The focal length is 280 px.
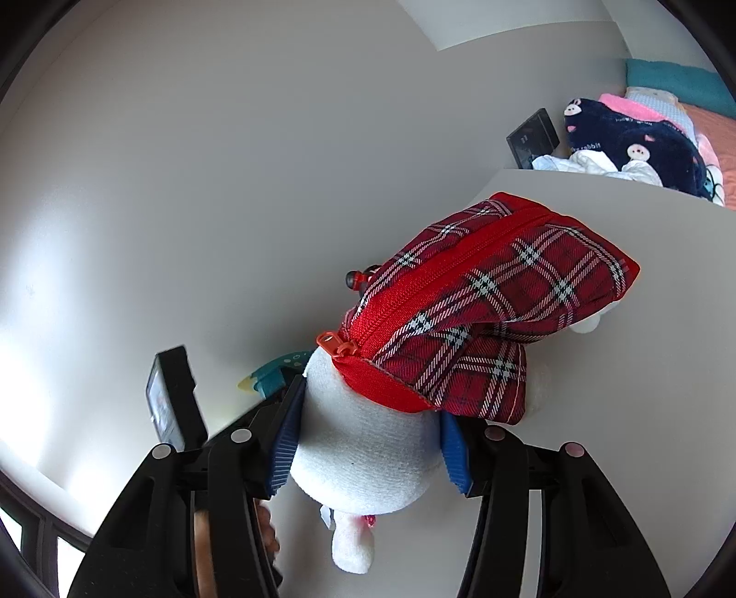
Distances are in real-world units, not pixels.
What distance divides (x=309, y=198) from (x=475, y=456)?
0.297 meters

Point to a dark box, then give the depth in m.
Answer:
(534,138), 0.384 m

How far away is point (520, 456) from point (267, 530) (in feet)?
0.652

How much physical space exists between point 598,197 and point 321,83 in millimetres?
343

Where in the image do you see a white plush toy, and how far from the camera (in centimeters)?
(368,456), 9.3 centimeters

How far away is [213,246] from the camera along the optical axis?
0.270 meters

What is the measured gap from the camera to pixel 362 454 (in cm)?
9.3

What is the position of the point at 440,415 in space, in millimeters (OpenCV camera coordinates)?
(28, 41, 102)

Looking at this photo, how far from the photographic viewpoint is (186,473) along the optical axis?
0.063 metres

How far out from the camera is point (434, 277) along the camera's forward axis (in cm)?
8.7

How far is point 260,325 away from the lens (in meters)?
0.326

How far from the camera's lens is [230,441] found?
73mm

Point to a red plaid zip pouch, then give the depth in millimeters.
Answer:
(479, 313), 79 millimeters

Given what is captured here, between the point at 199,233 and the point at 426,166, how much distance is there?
0.956ft

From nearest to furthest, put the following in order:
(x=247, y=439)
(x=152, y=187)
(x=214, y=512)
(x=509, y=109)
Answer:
(x=214, y=512) < (x=247, y=439) < (x=152, y=187) < (x=509, y=109)

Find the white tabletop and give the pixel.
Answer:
(621, 414)

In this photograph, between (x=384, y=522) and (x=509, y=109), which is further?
(x=509, y=109)

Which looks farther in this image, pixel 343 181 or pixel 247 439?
pixel 343 181

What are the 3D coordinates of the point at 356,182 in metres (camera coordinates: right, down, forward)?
(-0.014, -0.150, 0.310)

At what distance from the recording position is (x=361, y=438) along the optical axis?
9.4 cm

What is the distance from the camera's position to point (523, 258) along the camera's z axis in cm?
8.3
